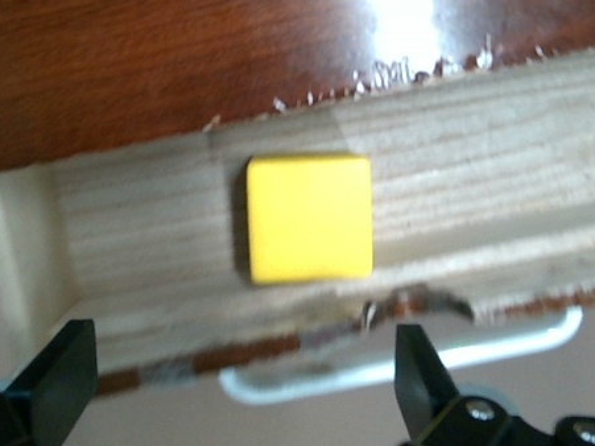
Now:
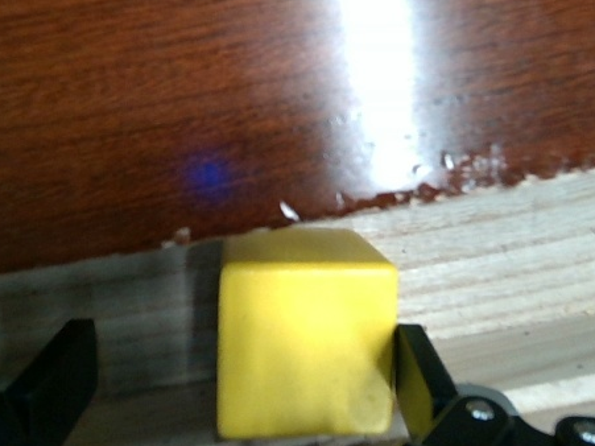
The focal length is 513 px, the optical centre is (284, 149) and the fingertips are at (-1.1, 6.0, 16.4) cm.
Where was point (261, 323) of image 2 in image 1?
[276, 200]
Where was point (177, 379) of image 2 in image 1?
[223, 267]
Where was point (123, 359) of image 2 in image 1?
[182, 254]
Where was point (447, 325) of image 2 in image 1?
[426, 223]
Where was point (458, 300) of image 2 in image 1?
[433, 202]
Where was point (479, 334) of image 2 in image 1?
[452, 229]
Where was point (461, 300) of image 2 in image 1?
[435, 202]
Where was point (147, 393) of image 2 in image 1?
[201, 277]
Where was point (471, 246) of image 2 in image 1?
[441, 160]
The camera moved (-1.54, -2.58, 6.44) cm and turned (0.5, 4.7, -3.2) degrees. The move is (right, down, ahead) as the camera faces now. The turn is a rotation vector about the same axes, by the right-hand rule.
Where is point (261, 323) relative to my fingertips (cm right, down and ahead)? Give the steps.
In image 1: (276, 200)
Lens distortion: small
Corrected for the turn = (276, 200) rotated by (-0.5, -4.7, 3.2) degrees = (231, 203)
Parallax in y = 203 − 323 = -120 px
Pixels from centre = 203 − 149 = 54 px
Depth = (focal length × move down − pixels from centre × move ahead) ÷ parallax = (513 × (-2.58) − 54 × 6.44) ÷ (-120) = (-1323.54 − 347.76) ÷ (-120) = -1671.3 ÷ (-120) = 13.9 cm
Right of the camera = (x − centre x) × depth ÷ focal length = (261 − 284) × 13.9 ÷ 513 = -0.6 cm
Down from the camera = (y − centre y) × depth ÷ focal length = (323 − 149) × 13.9 ÷ 513 = 4.7 cm
From the fingertips = (right, down, depth) − fingertips = (-0.6, 4.7, 13.9) − (-1.1, 6.0, 16.4) = (0.5, -1.3, -2.5) cm
Between the fingers? maybe
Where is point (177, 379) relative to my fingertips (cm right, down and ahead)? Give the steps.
In image 1: (223, 267)
Lens distortion: small
Corrected for the turn = (223, 267) rotated by (-0.5, -4.7, 3.2) degrees = (173, 269)
Parallax in y = 269 − 379 = -110 px
Pixels from centre = 269 − 149 = 120 px
Depth = (focal length × move down − pixels from centre × move ahead) ÷ parallax = (513 × (-2.58) − 120 × 6.44) ÷ (-110) = (-1323.54 − 772.8) ÷ (-110) = -2096.34 ÷ (-110) = 19.1 cm
Right of the camera = (x − centre x) × depth ÷ focal length = (177 − 284) × 19.1 ÷ 513 = -4.0 cm
Down from the camera = (y − centre y) × depth ÷ focal length = (379 − 149) × 19.1 ÷ 513 = 8.6 cm
From the fingertips = (right, down, depth) − fingertips = (-4.0, 8.6, 19.1) − (-1.1, 6.0, 16.4) = (-2.9, 2.6, 2.7) cm
Between the fingers? no
